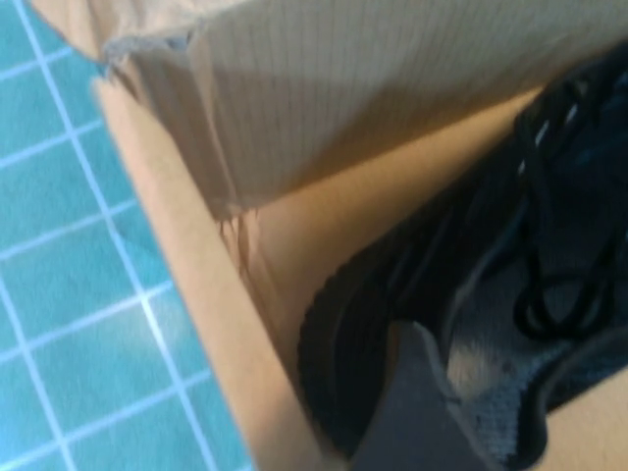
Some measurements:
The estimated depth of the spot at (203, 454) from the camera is 23.5 centimeters.
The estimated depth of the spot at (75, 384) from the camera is 24.3 centimeters.
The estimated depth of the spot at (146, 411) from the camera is 24.0 centimeters.
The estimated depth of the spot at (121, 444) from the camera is 23.7 centimeters.
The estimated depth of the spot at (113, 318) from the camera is 25.0 centimeters.
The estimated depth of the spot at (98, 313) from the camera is 25.1 centimeters.
